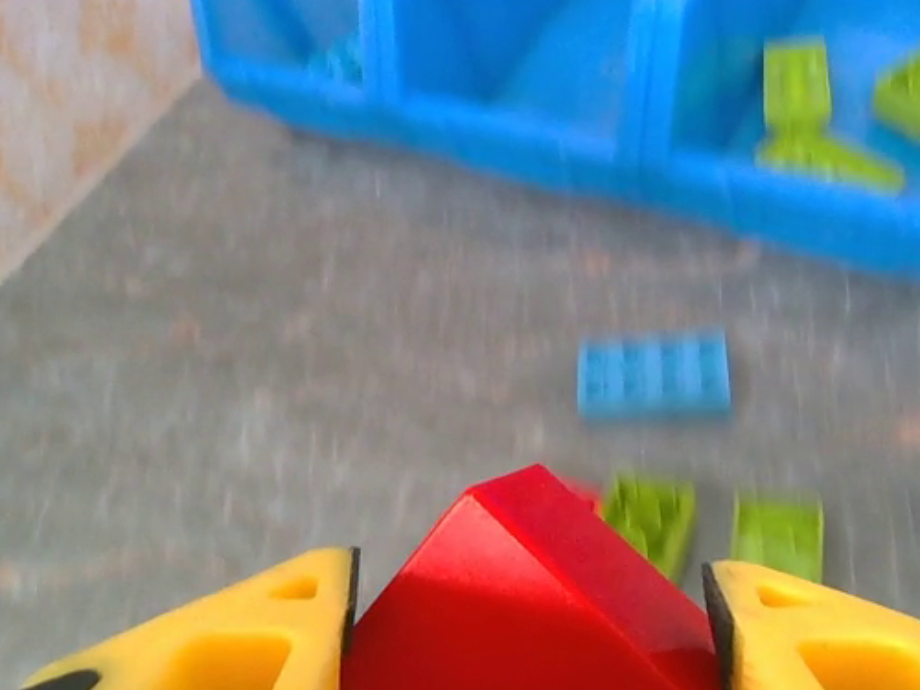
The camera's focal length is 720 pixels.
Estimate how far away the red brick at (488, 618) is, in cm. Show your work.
Actual span ≈ 3.6 cm
Opposite edges: (361, 618), (705, 618)
Span in the image = 705 - 361 = 344 px
Distance = focal length · actual span / span in the image = 720 · 3.6 / 344 = 7.5 cm
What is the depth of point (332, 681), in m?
0.062
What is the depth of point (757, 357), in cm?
31.9
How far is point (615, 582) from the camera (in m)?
0.086
